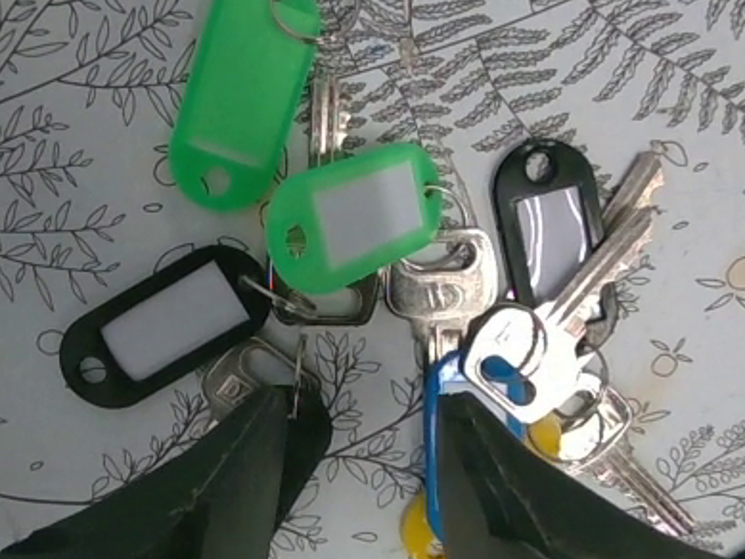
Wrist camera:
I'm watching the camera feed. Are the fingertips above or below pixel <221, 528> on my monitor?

In the picture, the fingertips are above pixel <221, 528>.

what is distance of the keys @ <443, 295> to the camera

16 centimeters from the camera.

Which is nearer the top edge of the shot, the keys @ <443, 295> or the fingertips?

The keys @ <443, 295> is nearer the top of the shot than the fingertips.

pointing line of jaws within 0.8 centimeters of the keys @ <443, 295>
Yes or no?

no

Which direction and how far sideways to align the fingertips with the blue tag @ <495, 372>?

3 centimeters to the right or so.

